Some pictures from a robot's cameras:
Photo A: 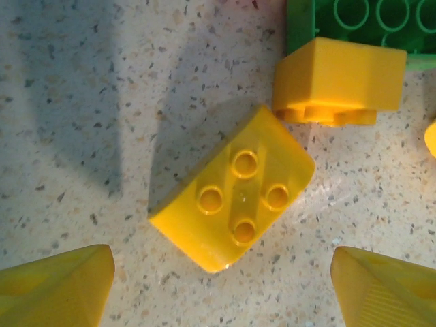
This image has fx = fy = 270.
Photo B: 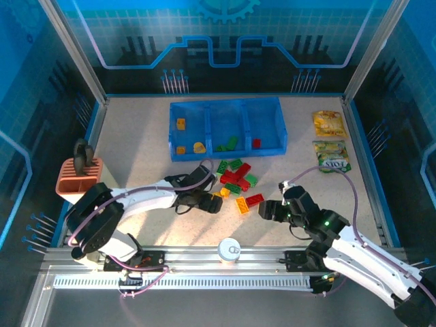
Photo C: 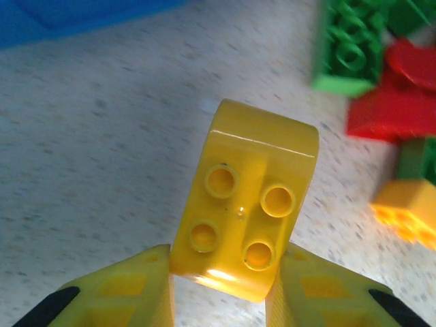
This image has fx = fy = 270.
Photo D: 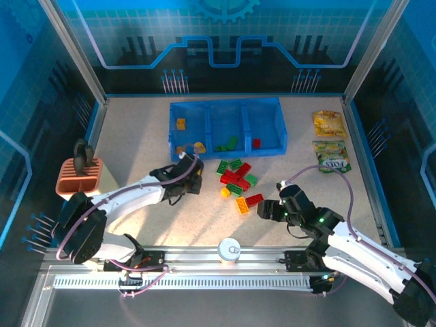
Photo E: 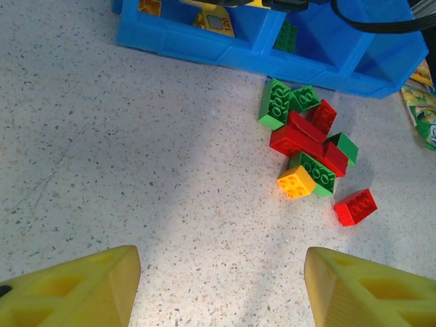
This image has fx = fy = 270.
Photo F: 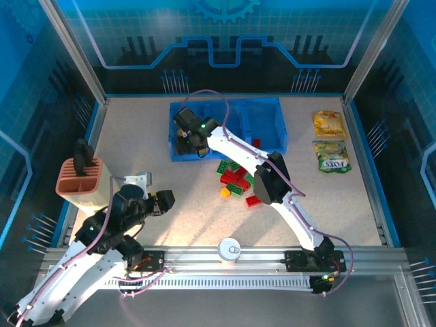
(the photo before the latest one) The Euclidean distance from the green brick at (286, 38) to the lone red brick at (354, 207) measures 26 centimeters.
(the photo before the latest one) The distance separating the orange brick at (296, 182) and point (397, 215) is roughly 25 centimeters.
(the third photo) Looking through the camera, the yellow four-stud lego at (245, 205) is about 8 centimeters away.
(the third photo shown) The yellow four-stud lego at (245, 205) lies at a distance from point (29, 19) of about 13 centimeters.
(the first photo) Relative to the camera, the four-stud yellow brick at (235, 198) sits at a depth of 9 centimeters.
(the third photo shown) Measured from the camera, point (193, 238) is 8 centimeters away.
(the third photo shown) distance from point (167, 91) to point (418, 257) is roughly 18 centimeters
